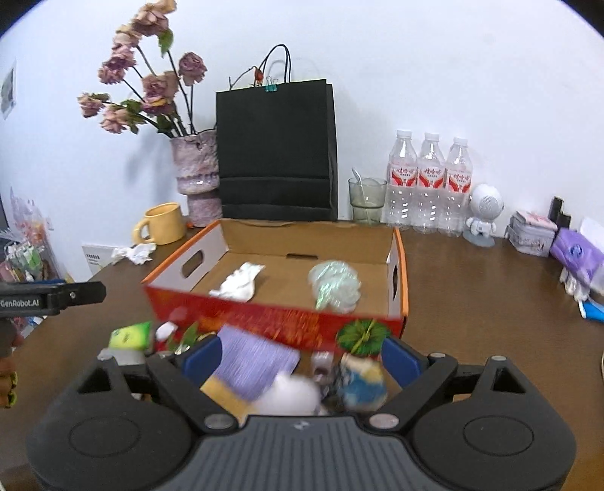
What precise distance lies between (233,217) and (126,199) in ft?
1.832

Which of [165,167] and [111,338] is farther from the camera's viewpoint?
[165,167]

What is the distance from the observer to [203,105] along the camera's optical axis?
62.5 cm

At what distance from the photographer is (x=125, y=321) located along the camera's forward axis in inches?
15.05

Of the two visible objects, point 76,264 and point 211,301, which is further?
point 76,264

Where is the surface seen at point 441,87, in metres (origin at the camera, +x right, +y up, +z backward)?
(0.303, 0.405, -0.461)

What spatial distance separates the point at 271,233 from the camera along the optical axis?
20.09 inches

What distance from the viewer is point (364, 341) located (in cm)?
28.9

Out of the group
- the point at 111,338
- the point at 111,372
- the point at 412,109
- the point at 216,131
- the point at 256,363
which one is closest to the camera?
the point at 111,372

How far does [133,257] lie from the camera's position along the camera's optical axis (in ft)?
1.789

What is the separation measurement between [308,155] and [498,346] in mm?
471

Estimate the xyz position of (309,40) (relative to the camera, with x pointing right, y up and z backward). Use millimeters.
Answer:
(15, 529, -479)

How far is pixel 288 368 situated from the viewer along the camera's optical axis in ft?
0.964

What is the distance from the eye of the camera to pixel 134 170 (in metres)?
0.794

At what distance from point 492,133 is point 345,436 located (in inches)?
27.30

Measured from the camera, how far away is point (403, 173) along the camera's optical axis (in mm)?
544

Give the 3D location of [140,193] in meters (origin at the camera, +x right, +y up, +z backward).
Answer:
(-0.568, 0.274, -0.837)

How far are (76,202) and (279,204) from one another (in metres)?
1.077

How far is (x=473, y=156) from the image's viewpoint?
517 mm

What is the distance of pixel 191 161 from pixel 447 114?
23.47 inches

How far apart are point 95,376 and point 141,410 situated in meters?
0.032

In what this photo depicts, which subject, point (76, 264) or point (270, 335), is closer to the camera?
point (270, 335)

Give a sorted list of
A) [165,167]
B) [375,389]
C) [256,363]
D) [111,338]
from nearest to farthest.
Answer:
[375,389], [256,363], [111,338], [165,167]
